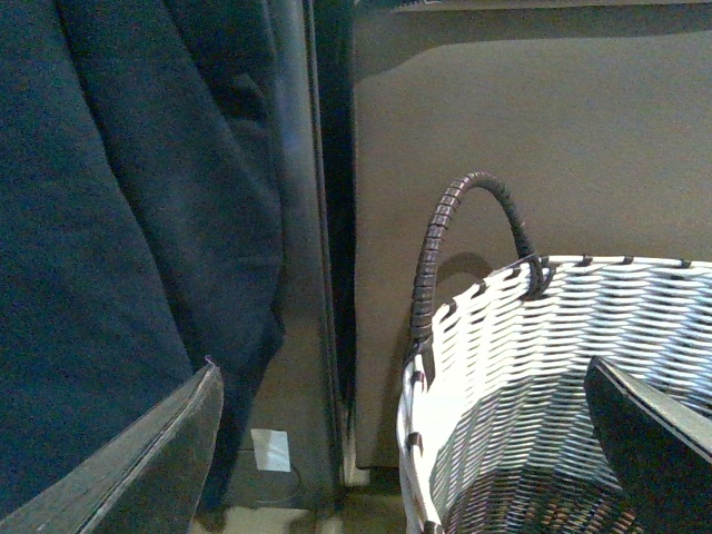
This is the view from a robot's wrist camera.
The z-distance from the camera to the grey-and-white woven basket at pixel (523, 356) is 36.5 centimetres.
The range offset of the dark handle at pixel (434, 234) beyond the spot at pixel (53, 491) is 17.4 centimetres.
From the dark handle at pixel (434, 234) to the spot at pixel (672, 294) it is 22.9 centimetres.
The spot at pixel (329, 308) sits 41.1 centimetres from the camera.
The picture puts the spot at pixel (288, 391) at a depth of 45.1 centimetres.
